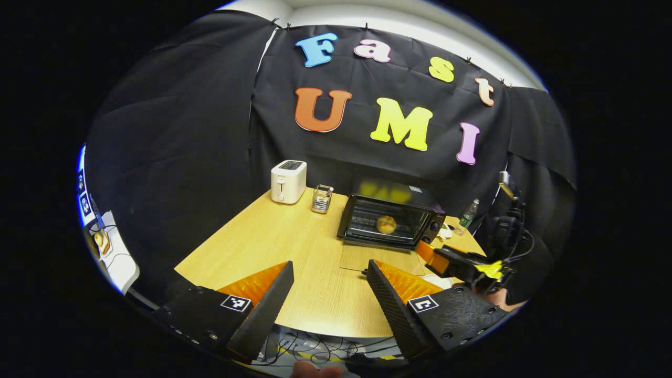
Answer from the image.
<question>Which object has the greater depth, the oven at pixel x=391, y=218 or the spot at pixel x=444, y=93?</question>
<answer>The spot at pixel x=444, y=93.</answer>
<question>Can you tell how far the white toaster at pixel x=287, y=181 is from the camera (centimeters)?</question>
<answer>60.4 cm.</answer>
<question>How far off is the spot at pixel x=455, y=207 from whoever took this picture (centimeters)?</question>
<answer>86.3 cm.</answer>
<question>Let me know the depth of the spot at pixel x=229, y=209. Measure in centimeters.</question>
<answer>77.4 cm.</answer>
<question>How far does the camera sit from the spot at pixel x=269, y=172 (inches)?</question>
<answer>35.4 in.</answer>
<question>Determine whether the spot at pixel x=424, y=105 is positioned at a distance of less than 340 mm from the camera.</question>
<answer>No.</answer>
